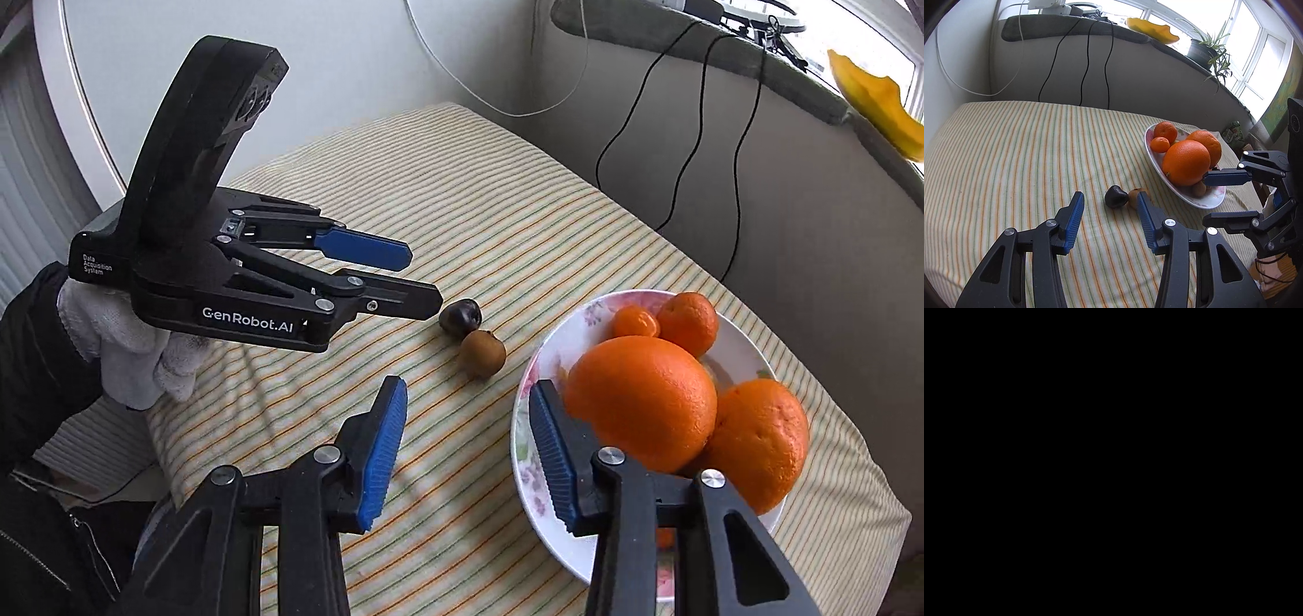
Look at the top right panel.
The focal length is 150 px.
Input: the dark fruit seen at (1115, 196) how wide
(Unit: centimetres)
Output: 2.4 centimetres, roughly.
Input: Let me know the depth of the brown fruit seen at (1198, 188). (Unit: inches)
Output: Roughly 7.3 inches from the viewpoint.
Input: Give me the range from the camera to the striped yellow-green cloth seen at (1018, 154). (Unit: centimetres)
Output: The camera is 16.6 centimetres from the striped yellow-green cloth seen at (1018, 154).
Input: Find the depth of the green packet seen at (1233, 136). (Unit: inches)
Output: 25.8 inches, roughly.
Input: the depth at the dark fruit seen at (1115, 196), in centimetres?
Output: The camera is 15.2 centimetres from the dark fruit seen at (1115, 196).
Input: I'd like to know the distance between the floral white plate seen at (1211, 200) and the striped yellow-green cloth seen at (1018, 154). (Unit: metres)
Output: It's about 0.287 metres.
